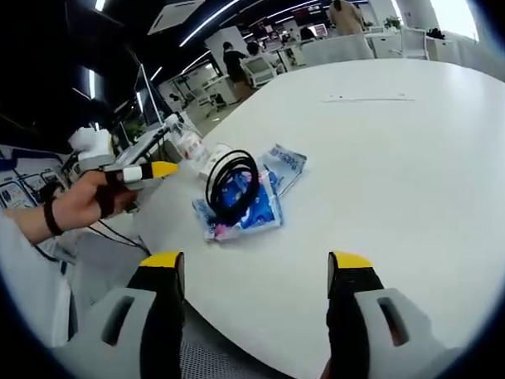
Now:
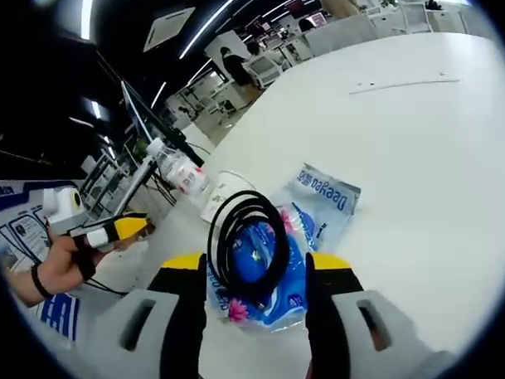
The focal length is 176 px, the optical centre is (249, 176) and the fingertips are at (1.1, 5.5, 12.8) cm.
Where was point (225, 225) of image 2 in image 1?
[220, 173]
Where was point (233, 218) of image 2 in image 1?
[225, 169]
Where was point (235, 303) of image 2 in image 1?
[219, 227]
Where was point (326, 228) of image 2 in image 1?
[283, 179]
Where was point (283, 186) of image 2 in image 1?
[259, 156]
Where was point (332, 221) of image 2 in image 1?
[287, 176]
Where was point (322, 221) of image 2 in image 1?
[282, 176]
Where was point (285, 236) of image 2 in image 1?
[257, 181]
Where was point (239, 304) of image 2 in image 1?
[222, 227]
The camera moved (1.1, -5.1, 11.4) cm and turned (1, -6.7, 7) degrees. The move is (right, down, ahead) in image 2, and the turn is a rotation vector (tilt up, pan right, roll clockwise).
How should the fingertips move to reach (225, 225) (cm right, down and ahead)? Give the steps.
Same point in image 1: (220, 173)
Lens distortion: small
Without the rotation = (220, 173) rotated by (-1, 6.7, -7) degrees = (241, 178)
Disparity in y = 178 − 225 = -47 px
Pixels from centre = 178 − 176 = 2 px
Depth = (focal length × move down − pixels from centre × move ahead) / disparity = (176 × (-5.1) − 2 × 11.4) / (-47) = (-897.6 − 22.8) / (-47) = -920.4 / (-47) = 19.6 cm
Right of the camera ≈ -2.8 cm
Down from the camera ≈ 5.6 cm
Offset = (right, down, depth) − fingertips = (-2.8, 5.6, 19.6) − (1.1, 5.5, 12.8) = (-3.9, 0.1, 6.8) cm
Between the fingers? no
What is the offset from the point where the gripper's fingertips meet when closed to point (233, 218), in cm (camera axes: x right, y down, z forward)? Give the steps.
Same point in image 1: (225, 169)
Lens distortion: small
Without the rotation = (225, 169) rotated by (-1, 6.7, -7) degrees = (245, 174)
Disparity in y = 174 − 218 = -44 px
Pixels from centre = 174 − 176 = -2 px
Depth = (focal length × move down − pixels from centre × move ahead) / disparity = (176 × (-5.1) − (-2) × 11.4) / (-44) = (-897.6 − (-22.8)) / (-44) = -874.8 / (-44) = 19.9 cm
Right of the camera ≈ -1.9 cm
Down from the camera ≈ 4.9 cm
Offset = (right, down, depth) − fingertips = (-1.9, 4.9, 19.9) − (1.1, 5.5, 12.8) = (-3.0, -0.6, 7.1) cm
Between the fingers? no
